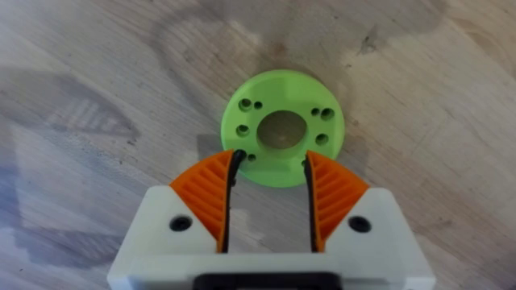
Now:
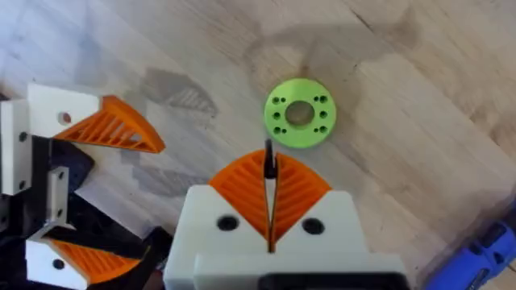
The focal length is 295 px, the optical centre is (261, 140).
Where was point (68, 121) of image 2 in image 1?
out of view
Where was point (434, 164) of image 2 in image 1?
[490, 187]
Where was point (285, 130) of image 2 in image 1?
[253, 157]
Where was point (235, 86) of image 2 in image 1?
[161, 88]
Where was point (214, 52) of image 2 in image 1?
[112, 30]
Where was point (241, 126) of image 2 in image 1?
[181, 155]
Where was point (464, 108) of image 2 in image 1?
out of view
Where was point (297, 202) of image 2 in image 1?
on the gripper
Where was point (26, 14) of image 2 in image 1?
out of view
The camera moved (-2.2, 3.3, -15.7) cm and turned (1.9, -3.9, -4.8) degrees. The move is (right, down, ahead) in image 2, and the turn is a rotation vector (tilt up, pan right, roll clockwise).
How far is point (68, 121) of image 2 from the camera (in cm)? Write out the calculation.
Same point in image 1: out of view, so can't triangulate
Depth by eye ≈ 22.4 cm
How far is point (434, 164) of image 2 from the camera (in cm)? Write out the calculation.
Same point in image 1: (490, 187)
Lens distortion: small
With the camera's turn undone = (490, 187) rotated by (-1.9, 3.9, 4.8) degrees = (520, 221)
Shift in x = 520 - 434 = 86 px
Pixels from centre = 520 - 261 = 259 px
Depth = (focal length × move right - pixels from centre × move ahead) / shift = (295 × (-2.2) - 259 × (-15.7)) / 86 = (-649 - (-4066.3)) / 86 = 3417.3 / 86 = 39.7 cm
